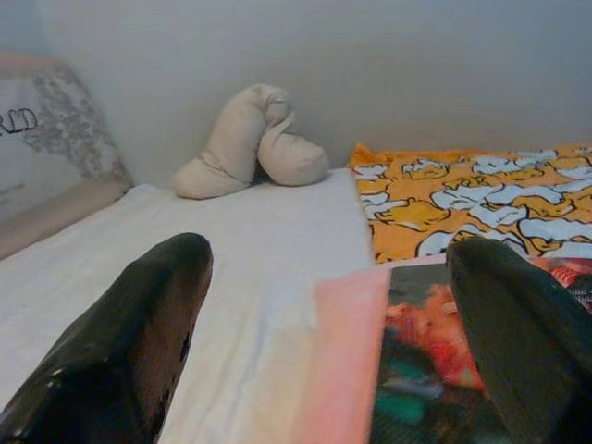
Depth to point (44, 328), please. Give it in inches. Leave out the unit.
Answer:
21.7
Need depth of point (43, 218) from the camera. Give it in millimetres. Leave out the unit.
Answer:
1012
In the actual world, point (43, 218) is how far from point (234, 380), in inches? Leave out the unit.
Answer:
34.8
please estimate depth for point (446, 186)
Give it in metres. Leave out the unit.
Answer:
0.912
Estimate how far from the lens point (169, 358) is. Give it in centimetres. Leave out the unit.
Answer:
7.4
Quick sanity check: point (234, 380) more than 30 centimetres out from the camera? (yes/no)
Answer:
yes
